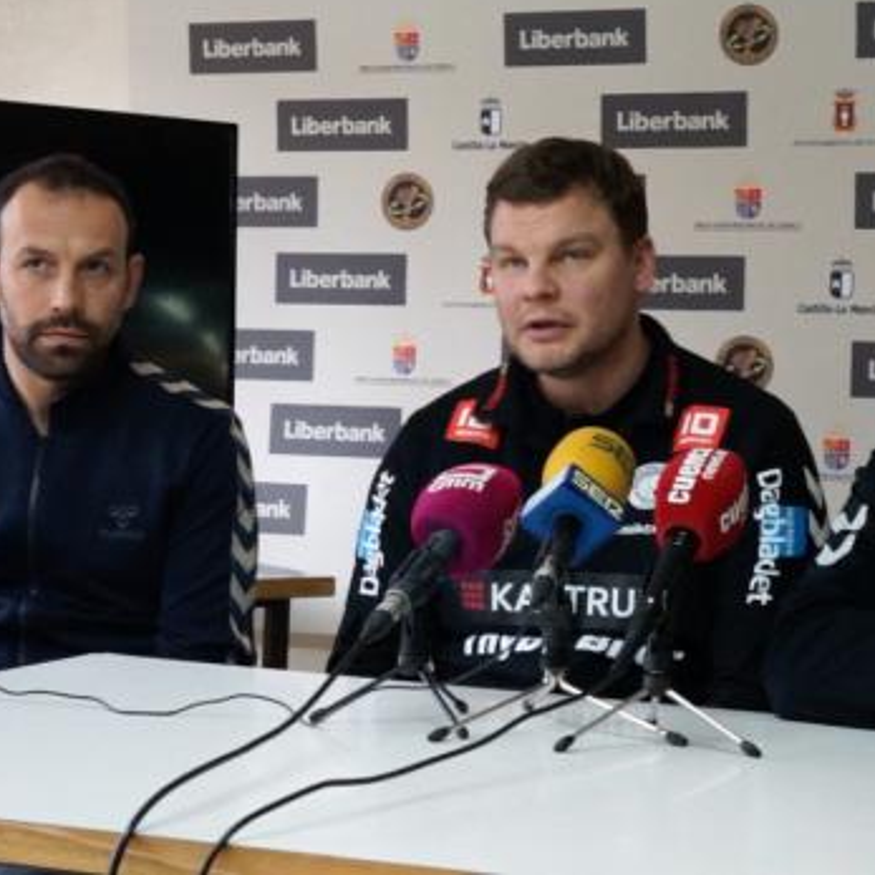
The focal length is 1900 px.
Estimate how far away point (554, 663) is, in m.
1.81
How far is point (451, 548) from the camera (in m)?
1.85
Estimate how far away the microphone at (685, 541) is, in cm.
181.2
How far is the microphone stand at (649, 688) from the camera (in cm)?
180.1
